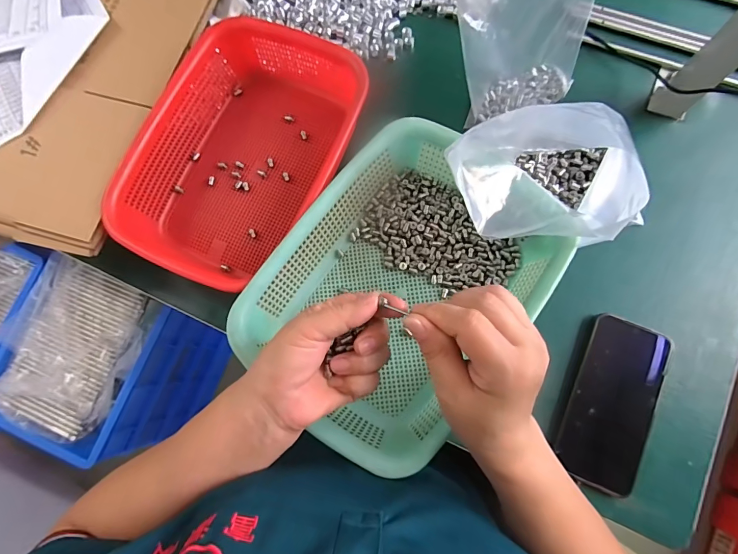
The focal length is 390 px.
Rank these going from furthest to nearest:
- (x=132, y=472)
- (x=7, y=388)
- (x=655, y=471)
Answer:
(x=7, y=388) → (x=655, y=471) → (x=132, y=472)

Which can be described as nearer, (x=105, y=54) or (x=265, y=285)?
(x=265, y=285)

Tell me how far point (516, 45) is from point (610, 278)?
0.270 meters

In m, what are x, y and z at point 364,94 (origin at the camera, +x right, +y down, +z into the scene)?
(-0.005, -0.191, 0.403)

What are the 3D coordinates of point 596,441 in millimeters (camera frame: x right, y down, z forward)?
(217, 156, 369)

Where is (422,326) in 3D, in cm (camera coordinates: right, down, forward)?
(3.5, 3.2, 25.2)

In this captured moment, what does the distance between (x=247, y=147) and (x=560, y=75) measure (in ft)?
1.245

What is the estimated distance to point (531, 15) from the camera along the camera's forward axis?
0.382 m

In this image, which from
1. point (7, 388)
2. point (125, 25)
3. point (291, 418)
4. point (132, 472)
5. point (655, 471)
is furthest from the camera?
point (7, 388)

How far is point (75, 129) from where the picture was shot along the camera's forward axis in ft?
1.430

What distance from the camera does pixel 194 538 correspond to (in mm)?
223

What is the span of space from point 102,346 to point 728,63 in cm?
103.5

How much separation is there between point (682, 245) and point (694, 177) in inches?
3.46

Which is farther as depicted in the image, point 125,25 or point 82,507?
point 125,25

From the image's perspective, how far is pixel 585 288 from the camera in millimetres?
411

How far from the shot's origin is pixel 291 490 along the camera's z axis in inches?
10.64

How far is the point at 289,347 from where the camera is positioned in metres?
0.274

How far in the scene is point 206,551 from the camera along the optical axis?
211 mm

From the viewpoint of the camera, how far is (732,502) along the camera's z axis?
984 mm

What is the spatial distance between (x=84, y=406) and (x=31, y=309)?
23.4 cm

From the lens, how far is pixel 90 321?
0.804 metres

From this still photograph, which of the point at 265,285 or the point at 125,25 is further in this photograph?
the point at 125,25

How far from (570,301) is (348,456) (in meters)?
0.274
